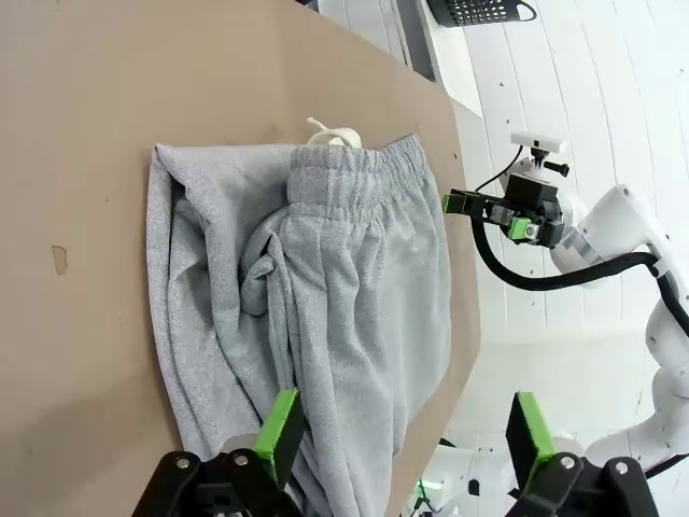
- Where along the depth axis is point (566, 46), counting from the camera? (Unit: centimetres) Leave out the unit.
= 130.9
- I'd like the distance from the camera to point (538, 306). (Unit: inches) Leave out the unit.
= 66.9
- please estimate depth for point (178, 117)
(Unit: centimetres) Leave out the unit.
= 18.9
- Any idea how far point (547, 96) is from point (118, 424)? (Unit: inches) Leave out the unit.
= 71.0
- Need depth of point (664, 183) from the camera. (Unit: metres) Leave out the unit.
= 1.291
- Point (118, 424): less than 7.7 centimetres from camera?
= no
